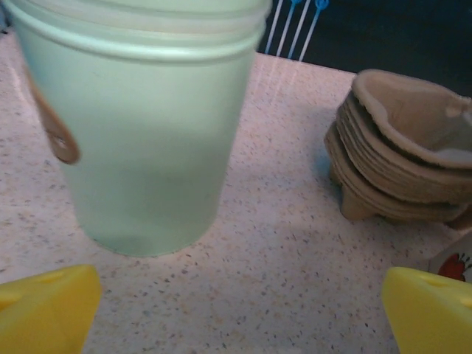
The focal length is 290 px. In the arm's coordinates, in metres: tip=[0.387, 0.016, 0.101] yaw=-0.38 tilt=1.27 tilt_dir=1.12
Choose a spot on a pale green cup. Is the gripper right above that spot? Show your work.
Pale green cup: pixel (140, 125)
Going straight down, the gripper lands at: (203, 353)
Offset right in the picture ≈ -0.044 m
Offset up in the picture ≈ 0.050 m
Picture right, in the arm's axes = (cos(yaw), sin(yaw)) = (cos(-0.38), sin(-0.38)) = (0.929, -0.371)
Picture up, in the arm's axes = (-sin(yaw), cos(yaw)) = (0.371, 0.929)
Move = offset right × picture right + offset up × picture up = -0.044 × (0.929, -0.371) + 0.050 × (0.371, 0.929) = (-0.022, 0.063) m
New position = tip + move = (0.387, 0.016) + (-0.022, 0.063) = (0.365, 0.079) m
Length of the move = √((-0.022)² + 0.063²) = 0.067 m
Lined up (within 0.02 m)? 0.067 ≥ 0.02, so no
